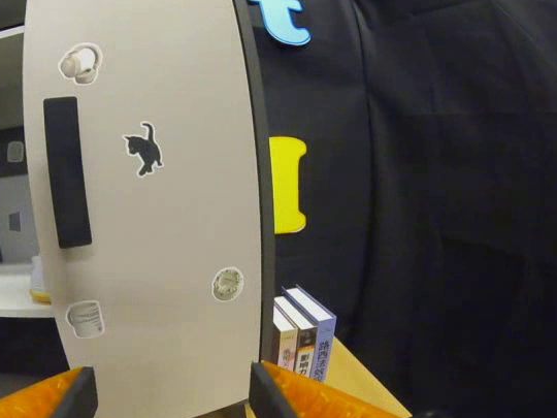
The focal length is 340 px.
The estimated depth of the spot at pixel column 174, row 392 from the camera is 0.373 m.
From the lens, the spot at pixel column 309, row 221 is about 1.048 m away.
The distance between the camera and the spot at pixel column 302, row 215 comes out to 1.036 m.
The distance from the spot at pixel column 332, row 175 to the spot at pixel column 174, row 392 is 0.864 m.
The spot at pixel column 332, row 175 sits 1.071 m from the camera.
